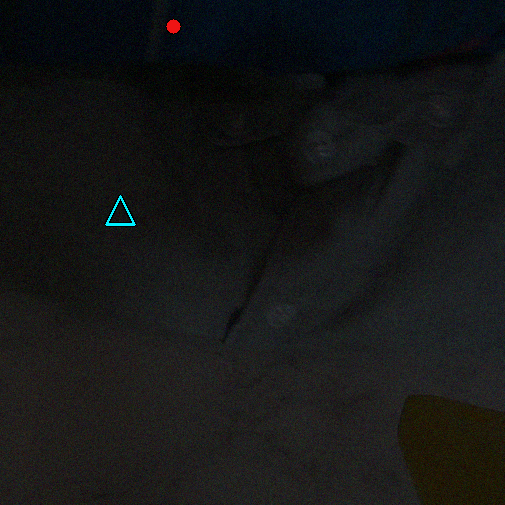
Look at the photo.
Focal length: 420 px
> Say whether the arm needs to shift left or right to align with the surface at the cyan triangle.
left
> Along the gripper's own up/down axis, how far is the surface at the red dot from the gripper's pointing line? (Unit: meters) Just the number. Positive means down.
-0.082
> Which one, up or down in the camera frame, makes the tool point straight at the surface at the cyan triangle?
up
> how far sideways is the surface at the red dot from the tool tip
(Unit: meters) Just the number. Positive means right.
-0.007
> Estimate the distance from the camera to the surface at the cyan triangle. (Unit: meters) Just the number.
0.147
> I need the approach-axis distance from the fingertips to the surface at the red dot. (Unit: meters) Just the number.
0.059
